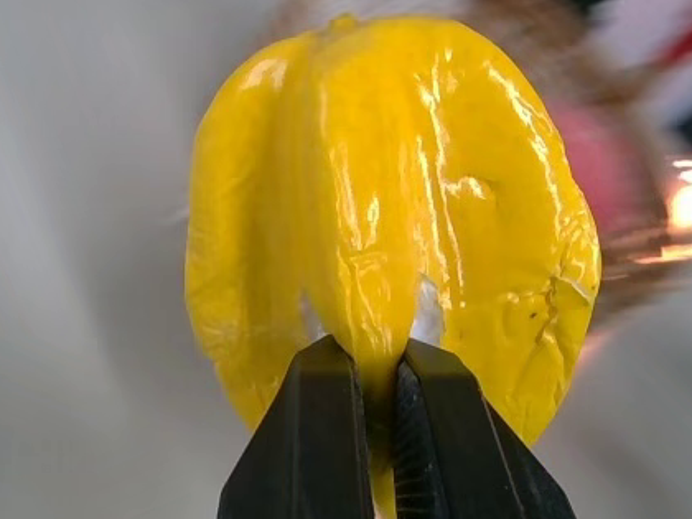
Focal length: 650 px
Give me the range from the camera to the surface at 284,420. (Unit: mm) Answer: 71 mm
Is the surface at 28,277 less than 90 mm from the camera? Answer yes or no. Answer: no
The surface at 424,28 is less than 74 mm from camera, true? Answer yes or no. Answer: no
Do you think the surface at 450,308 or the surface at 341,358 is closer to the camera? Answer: the surface at 341,358
